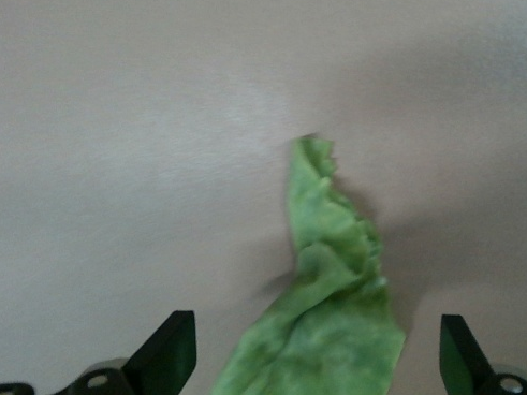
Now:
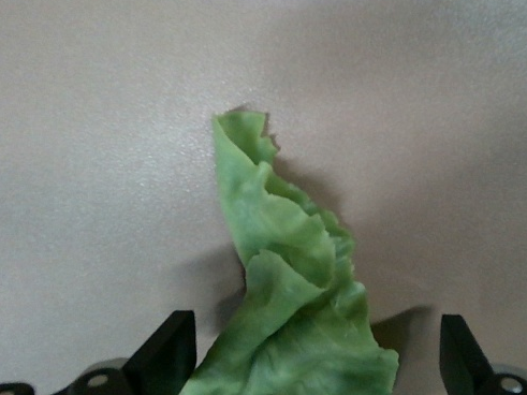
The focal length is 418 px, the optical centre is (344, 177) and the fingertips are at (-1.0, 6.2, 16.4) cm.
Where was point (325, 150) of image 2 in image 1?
[372, 173]
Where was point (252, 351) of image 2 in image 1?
[296, 317]
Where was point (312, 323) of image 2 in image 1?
[345, 302]
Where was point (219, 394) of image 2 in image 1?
[266, 347]
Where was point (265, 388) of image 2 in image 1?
[300, 349]
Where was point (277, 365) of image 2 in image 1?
[312, 332]
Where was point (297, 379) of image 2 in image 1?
[324, 347]
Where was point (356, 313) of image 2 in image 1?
[379, 299]
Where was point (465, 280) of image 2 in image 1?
[473, 281]
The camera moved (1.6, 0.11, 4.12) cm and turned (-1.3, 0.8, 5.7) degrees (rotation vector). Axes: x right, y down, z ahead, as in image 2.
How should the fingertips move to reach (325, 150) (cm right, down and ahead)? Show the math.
Same point in image 1: (372, 173)
Lens distortion: small
Corrected for the turn = (372, 173) rotated by (1.3, -0.8, -5.7) degrees = (365, 161)
Shift in x = 365 - 325 = 40 px
Pixels from centre = 365 - 344 = 21 px
Depth = (focal length * move right - pixels from centre * move ahead) / shift = (418 * 1.6 - 21 * 4.12) / 40 = (668.8 - 86.52) / 40 = 582.28 / 40 = 14.6 cm
Right of the camera = (x - centre x) * depth / focal length = (325 - 344) * 14.6 / 418 = -0.7 cm
Down from the camera = (y - centre y) * depth / focal length = (150 - 177) * 14.6 / 418 = -0.9 cm
From the fingertips = (right, down, depth) - fingertips = (-0.7, -0.9, 14.6) - (-1.0, 6.2, 16.4) = (0.3, -7.1, -1.8) cm
Would the fingertips close on that exact spot? no
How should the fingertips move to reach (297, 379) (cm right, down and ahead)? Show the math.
Same point in image 1: (324, 347)
Lens distortion: small
Corrected for the turn = (324, 347) rotated by (1.3, -0.8, -5.7) degrees = (335, 338)
Shift in y = 338 - 379 = -41 px
Pixels from centre = 338 - 177 = 161 px
Depth = (focal length * move down - pixels from centre * move ahead) / shift = (418 * 0.11 - 161 * 4.12) / (-41) = (45.98 - 663.32) / (-41) = -617.34 / (-41) = 15.1 cm
Right of the camera = (x - centre x) * depth / focal length = (297 - 344) * 15.1 / 418 = -1.7 cm
Down from the camera = (y - centre y) * depth / focal length = (379 - 177) * 15.1 / 418 = 7.3 cm
From the fingertips = (right, down, depth) - fingertips = (-1.7, 7.3, 15.1) - (-1.0, 6.2, 16.4) = (-0.7, 1.1, -1.3) cm
Would the fingertips close on that exact spot? yes
